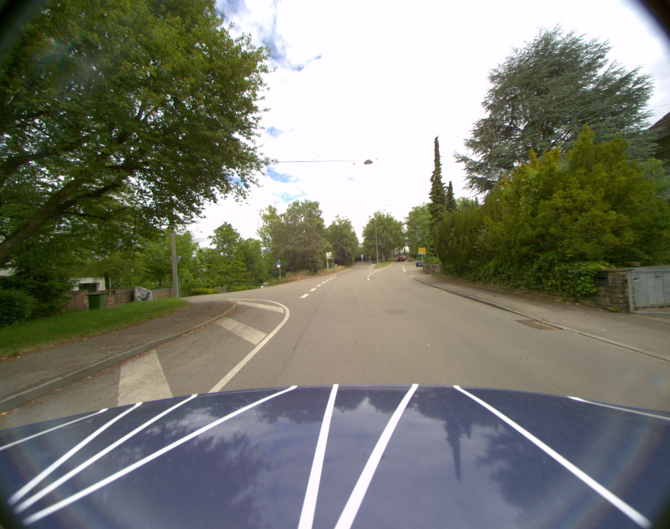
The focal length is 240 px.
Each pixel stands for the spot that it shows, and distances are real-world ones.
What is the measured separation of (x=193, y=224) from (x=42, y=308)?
27.7 feet

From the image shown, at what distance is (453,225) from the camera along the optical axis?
13.6 meters

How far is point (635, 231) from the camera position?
647cm

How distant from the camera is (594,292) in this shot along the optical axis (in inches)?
244

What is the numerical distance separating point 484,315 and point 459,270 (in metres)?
6.22

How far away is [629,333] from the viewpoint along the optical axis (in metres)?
5.63

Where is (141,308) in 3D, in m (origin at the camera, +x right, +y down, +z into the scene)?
(-10.12, 2.12, 12.20)

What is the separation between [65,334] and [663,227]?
657 inches

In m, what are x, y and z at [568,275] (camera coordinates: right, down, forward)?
(6.86, 0.25, 6.97)

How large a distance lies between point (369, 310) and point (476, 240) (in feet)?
23.2

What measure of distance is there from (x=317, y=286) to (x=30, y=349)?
13.9m

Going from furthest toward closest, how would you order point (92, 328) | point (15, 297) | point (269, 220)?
point (269, 220)
point (15, 297)
point (92, 328)

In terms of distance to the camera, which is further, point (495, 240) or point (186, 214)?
point (495, 240)

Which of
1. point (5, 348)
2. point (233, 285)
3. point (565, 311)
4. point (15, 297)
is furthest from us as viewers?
point (233, 285)

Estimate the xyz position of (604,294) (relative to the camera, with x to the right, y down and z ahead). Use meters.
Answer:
(6.92, 0.70, 6.07)

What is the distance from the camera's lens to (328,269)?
36998mm

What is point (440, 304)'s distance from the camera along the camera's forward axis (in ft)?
34.9

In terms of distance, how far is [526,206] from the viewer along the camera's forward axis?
8028mm

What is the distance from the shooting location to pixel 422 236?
76.3 meters

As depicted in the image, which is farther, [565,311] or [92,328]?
[92,328]

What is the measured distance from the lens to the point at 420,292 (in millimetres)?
15016

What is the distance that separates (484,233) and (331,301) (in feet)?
26.6

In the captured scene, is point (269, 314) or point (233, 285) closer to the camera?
point (269, 314)
